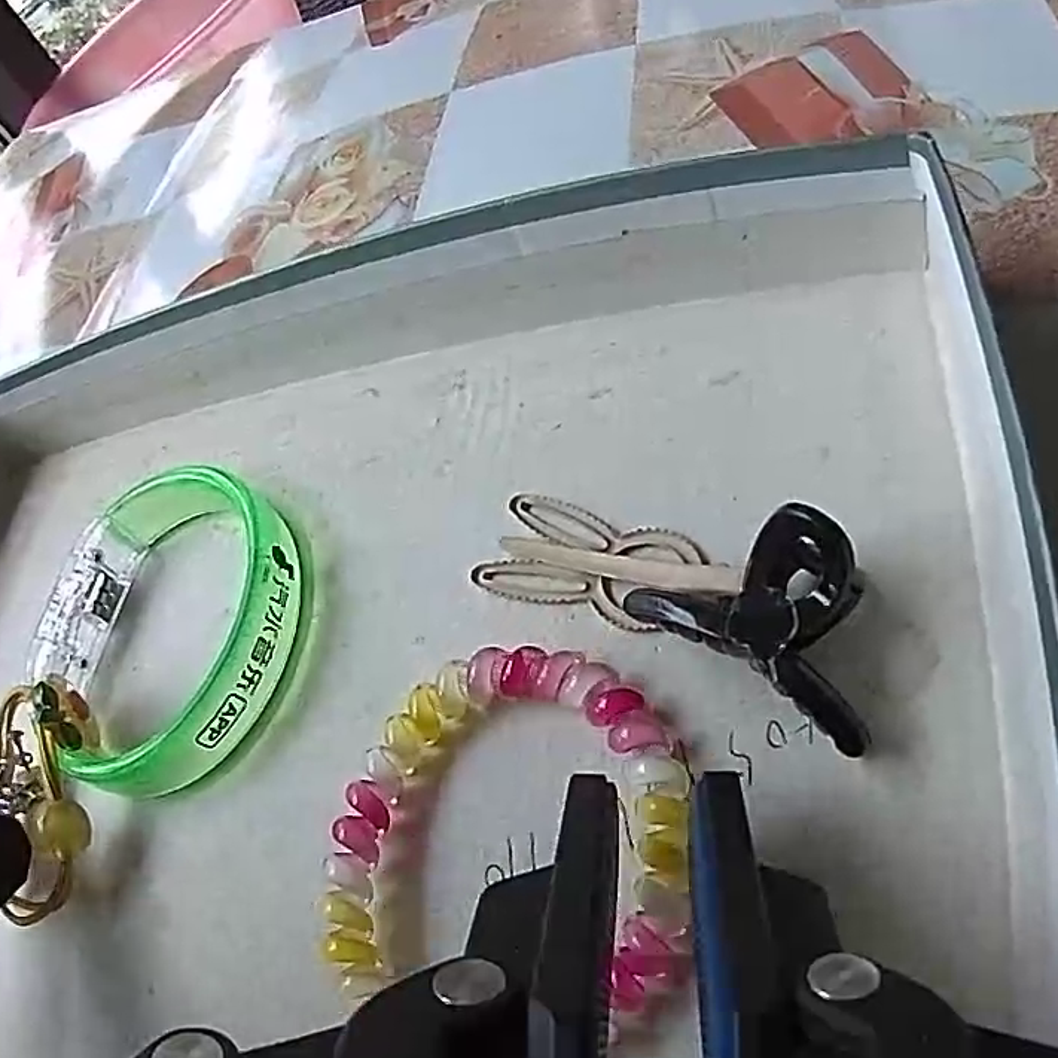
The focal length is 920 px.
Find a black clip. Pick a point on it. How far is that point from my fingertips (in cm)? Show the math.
Where the fingertips would meet: pixel (651, 828), depth ~ 12.9 cm
Black clip: pixel (804, 584), depth ~ 13.8 cm
Forward = object depth - fingertip depth = 13.8 - 12.9 = 0.9 cm
Right of the fingertips ~ 2.3 cm
Down from the fingertips ~ -3.5 cm
Distance = sqrt(forward**2 + right**2 + down**2) = sqrt(0.9**2 + 2.3**2 + (-3.5)**2) = 4.3 cm
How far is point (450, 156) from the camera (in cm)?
25.1
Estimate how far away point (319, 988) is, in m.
0.143
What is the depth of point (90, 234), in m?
0.312
